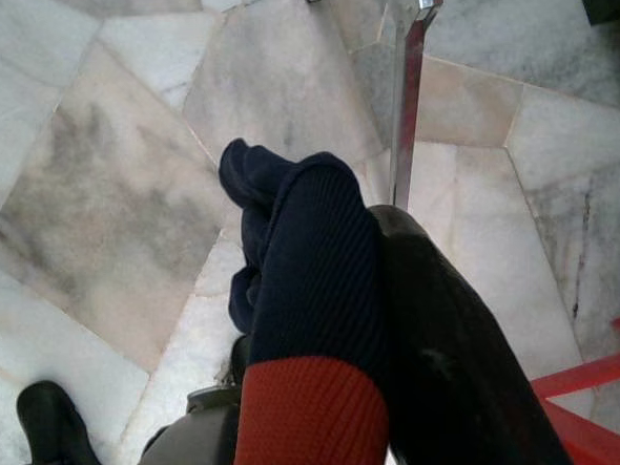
I need to know if the marble floor at column 94, row 165 is closer than 100 centimeters to the camera. Format: JSON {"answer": true}
I need to know: is point column 596, row 60 over 100 centimeters from the camera? Format: JSON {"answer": false}
In this picture, how far from the camera is point column 502, row 212 in cm? Format: JSON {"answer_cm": 69.2}
How far is point column 99, row 134 from where the picture was taken in cm? Format: JSON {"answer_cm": 65.2}
Could you work out the distance between the marble floor at column 94, row 165 and point column 122, row 204 in cm? Format: JSON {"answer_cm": 7.6}
